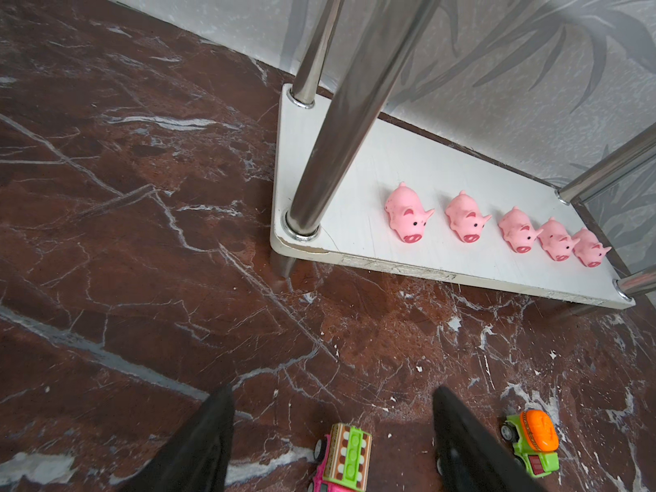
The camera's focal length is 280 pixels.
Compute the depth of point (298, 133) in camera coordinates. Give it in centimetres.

Estimated at 26.7 cm.

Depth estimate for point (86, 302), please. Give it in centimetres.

19.3 cm, roughly.

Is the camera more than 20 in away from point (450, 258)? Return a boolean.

false

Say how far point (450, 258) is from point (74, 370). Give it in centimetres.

29.0 cm

